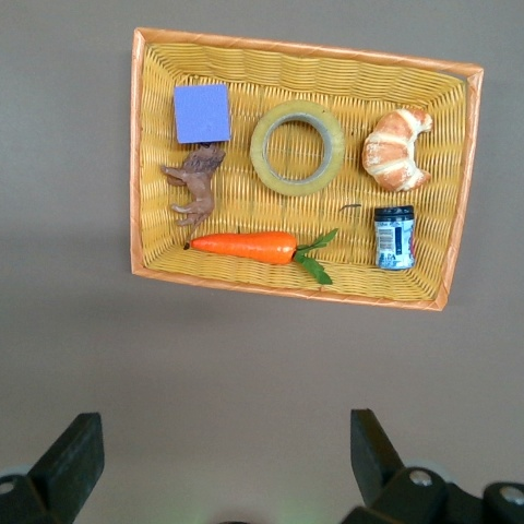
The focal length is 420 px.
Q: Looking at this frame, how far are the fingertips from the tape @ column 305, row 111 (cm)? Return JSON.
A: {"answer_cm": 40.7}
